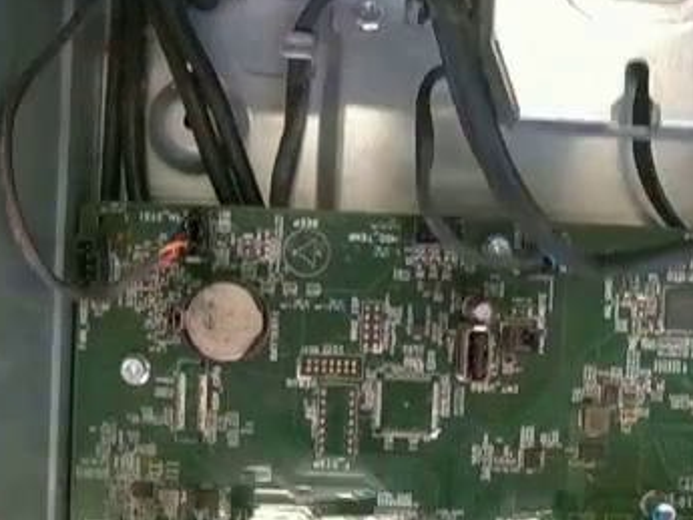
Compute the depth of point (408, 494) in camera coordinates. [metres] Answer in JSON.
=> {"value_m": 0.212}
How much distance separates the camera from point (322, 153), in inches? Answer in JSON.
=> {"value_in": 9.1}
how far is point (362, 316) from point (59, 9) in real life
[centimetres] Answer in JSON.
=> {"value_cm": 10.9}
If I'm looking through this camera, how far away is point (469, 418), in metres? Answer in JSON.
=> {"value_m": 0.212}
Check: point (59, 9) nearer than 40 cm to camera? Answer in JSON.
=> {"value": true}
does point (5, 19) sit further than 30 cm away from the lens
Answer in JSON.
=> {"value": false}
